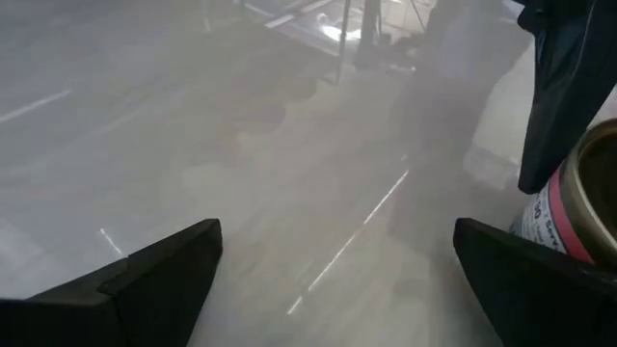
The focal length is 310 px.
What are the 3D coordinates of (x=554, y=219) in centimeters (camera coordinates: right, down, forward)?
(6.5, 1.1, 8.3)

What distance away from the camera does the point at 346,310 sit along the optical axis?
100mm

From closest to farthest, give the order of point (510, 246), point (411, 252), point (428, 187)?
point (510, 246) < point (411, 252) < point (428, 187)

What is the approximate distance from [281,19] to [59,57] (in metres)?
0.144

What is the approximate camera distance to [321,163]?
0.461 feet

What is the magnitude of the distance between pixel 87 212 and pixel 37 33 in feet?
0.534

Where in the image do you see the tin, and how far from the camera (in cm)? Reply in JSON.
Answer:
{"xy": [588, 201], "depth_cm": 7.5}

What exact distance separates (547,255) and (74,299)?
4.03 inches

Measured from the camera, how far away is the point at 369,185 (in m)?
0.134

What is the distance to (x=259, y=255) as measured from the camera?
11.0 cm

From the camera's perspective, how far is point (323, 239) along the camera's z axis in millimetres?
116

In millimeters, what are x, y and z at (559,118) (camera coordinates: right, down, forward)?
(69, -17, 86)

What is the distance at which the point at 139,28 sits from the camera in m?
0.212

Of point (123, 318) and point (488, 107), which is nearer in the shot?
point (123, 318)

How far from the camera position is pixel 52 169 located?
12.9 cm

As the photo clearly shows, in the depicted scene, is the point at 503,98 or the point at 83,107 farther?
the point at 503,98

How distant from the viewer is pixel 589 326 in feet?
0.201

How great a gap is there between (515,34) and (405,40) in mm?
94
